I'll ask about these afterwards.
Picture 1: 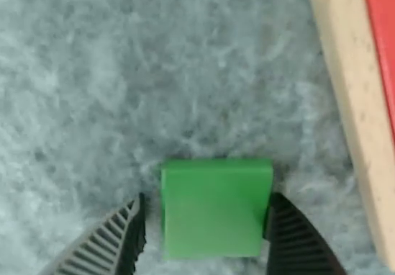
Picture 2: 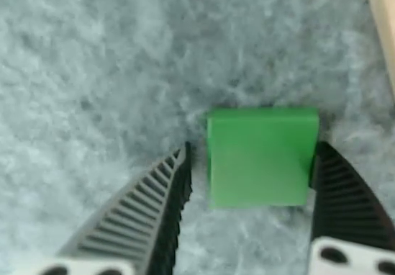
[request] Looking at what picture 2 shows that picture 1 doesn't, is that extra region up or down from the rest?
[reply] Down
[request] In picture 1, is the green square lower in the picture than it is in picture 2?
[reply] Yes
